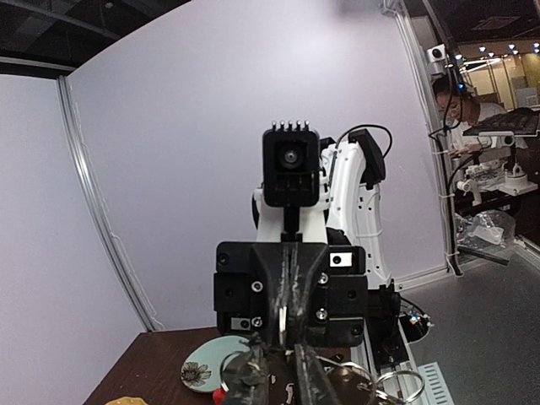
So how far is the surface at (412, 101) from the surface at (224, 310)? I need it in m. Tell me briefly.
About 0.672 m, straight-line.
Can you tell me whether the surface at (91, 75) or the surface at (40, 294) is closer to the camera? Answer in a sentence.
It looks like the surface at (40, 294) is nearer.
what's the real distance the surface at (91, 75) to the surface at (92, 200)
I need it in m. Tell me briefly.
Roughly 0.411 m.
